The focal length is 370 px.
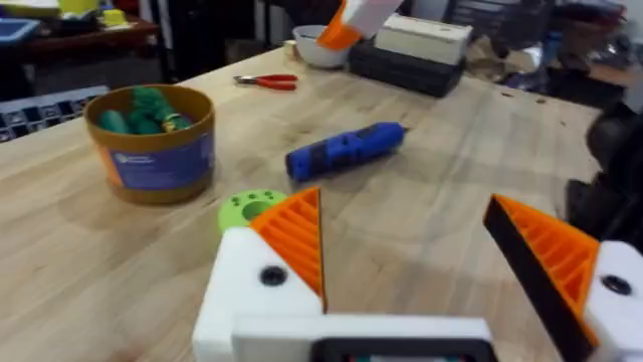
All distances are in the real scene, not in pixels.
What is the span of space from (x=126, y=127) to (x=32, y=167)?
164 mm

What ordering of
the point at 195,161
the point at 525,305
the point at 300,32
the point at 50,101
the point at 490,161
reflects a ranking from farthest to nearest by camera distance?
the point at 50,101 → the point at 300,32 → the point at 490,161 → the point at 195,161 → the point at 525,305

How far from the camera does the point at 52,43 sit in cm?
122.0

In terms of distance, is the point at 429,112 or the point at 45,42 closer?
the point at 429,112

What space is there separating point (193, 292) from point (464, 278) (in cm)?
26.8

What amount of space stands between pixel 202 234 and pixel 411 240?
232 millimetres

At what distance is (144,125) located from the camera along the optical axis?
43.2 cm

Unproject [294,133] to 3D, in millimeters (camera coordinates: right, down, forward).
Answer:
(-39, -85, 602)

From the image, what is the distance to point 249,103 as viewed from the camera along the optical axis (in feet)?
2.252

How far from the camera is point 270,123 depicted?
2.055ft

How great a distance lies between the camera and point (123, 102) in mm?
451

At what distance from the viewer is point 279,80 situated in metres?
0.777

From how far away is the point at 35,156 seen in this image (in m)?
0.488

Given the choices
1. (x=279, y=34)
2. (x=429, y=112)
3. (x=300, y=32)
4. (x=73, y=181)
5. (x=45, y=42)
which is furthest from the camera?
(x=279, y=34)

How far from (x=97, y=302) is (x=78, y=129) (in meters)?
0.347

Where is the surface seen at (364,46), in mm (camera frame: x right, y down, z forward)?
(105, -318, 844)

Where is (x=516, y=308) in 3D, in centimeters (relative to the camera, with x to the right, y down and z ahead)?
(19.1, 11.9, 35.2)

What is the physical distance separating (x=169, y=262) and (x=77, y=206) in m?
0.148

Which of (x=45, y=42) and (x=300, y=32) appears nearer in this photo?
(x=300, y=32)

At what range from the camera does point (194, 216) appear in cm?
41.8

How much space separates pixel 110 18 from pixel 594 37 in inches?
75.32

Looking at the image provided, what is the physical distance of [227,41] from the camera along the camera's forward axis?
7.052 ft

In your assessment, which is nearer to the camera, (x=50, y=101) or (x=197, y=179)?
(x=197, y=179)
